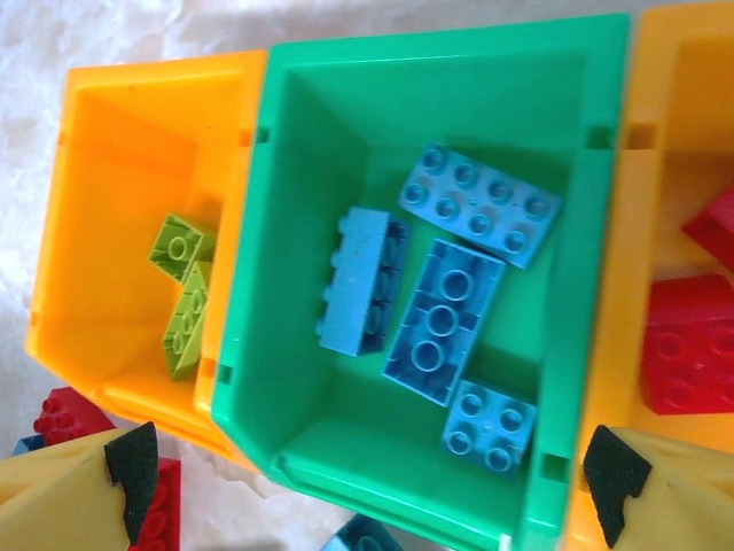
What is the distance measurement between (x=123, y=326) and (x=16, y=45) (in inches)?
11.99

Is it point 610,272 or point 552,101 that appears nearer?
point 610,272

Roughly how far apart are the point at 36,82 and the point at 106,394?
0.287 m

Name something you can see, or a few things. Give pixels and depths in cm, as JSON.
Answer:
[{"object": "green bin", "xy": [459, 80], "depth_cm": 15.0}]

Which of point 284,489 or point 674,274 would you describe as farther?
point 284,489

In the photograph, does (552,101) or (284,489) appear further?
(284,489)

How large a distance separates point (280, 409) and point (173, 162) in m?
0.168

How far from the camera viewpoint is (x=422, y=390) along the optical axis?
189mm

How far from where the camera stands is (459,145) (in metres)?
0.206

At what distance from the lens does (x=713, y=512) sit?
0.199 feet

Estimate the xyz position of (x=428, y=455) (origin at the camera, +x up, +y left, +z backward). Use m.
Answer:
(-0.077, -0.027, -0.199)

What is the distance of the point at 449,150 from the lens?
19.6cm

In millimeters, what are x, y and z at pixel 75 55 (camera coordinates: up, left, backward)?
(175, 227, -347)

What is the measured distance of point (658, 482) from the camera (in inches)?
2.81

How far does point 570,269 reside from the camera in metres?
0.121

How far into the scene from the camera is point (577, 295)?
0.120 metres

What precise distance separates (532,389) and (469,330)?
3.8 centimetres

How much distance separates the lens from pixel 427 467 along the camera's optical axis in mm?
189
